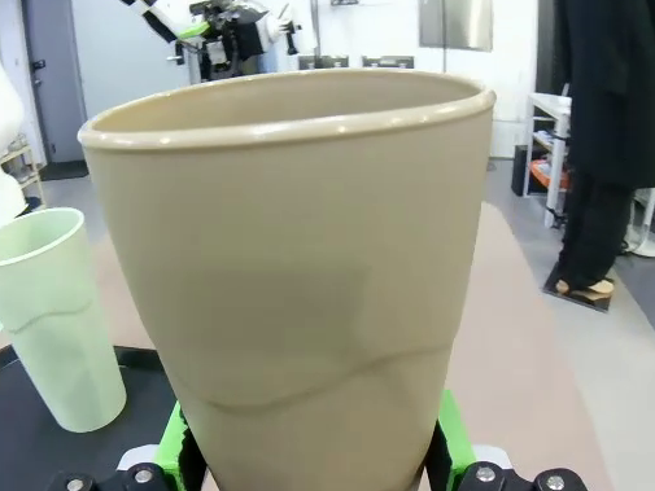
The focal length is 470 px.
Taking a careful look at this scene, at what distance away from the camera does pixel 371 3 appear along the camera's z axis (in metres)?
3.366

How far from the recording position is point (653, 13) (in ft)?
4.363

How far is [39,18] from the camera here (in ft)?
11.891

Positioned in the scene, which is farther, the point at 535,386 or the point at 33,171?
the point at 33,171

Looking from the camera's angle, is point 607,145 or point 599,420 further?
point 607,145

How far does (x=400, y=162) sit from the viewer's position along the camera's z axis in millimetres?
62

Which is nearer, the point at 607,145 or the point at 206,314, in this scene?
the point at 206,314

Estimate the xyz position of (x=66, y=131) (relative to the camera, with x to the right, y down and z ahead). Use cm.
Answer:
(-260.7, -119.3, 415.9)

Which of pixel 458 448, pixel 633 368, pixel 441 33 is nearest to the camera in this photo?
pixel 458 448

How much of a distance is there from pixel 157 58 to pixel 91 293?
12.864 feet

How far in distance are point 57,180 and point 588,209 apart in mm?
4336

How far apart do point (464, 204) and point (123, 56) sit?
428.0 cm

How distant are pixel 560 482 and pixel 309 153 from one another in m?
0.086

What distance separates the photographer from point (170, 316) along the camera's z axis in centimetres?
7.4

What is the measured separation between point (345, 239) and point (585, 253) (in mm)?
2156

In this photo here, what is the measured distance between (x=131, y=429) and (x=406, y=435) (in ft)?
0.946

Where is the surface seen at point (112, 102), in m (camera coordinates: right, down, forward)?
(-1.909, -1.307, 3.793)

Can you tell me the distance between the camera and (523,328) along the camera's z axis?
1.380ft

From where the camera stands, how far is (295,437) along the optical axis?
85 mm

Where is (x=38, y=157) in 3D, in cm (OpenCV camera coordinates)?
(-296.2, -95.9, 416.9)

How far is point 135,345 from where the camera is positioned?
409 mm

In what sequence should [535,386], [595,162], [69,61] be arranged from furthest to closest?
1. [69,61]
2. [595,162]
3. [535,386]

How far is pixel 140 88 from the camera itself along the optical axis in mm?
3738
